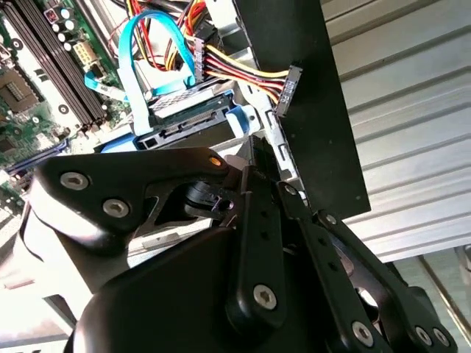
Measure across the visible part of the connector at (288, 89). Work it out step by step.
True span ≈ 2.3 cm
Edges: (279, 115), (296, 67)
Span in pixels = √((296 - 279)² + (115 - 67)²) = 51 px
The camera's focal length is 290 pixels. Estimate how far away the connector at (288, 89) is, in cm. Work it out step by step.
Distance from the camera = focal length · true span / span in pixels = 290 · 2.3 / 51 = 13.1 cm
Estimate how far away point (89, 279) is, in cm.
6.4
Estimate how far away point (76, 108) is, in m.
0.322
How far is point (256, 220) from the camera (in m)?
0.090
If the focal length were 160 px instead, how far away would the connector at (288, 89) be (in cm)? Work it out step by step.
Distance from the camera = focal length · true span / span in pixels = 160 · 2.3 / 51 = 7.2 cm
